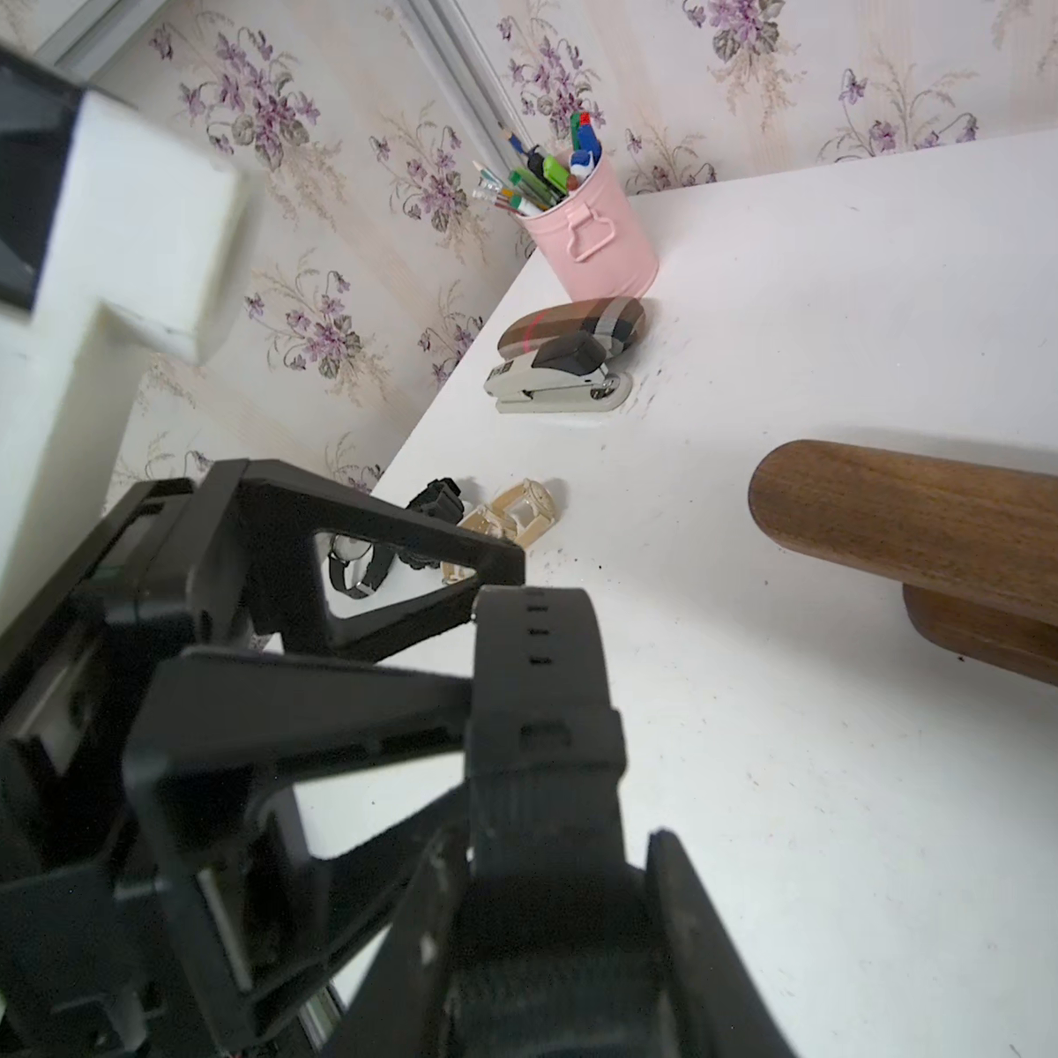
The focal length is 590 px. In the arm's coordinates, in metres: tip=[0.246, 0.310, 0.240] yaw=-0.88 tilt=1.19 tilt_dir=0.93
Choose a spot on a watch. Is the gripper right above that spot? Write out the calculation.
Watch: pixel (538, 677)
Spot straight below the gripper: (556, 863)
Offset right in the image ≈ 0.003 m
Offset up in the image ≈ 0.024 m
Image right, in the arm's axes = (cos(yaw), sin(yaw)) = (cos(-0.88), sin(-0.88)) = (0.637, -0.771)
Image up, in the arm's axes = (-sin(yaw), cos(yaw)) = (0.771, 0.637)
Move = offset right × image right + offset up × image up = 0.003 × (0.637, -0.771) + 0.024 × (0.771, 0.637) = (0.020, 0.013) m
Goal = tip + move = (0.246, 0.310) + (0.020, 0.013) = (0.266, 0.323) m
Distance to move = √(0.020² + 0.013²) = 0.024 m
Lined up (within 0.02 m)? 0.024 ≥ 0.02, so no
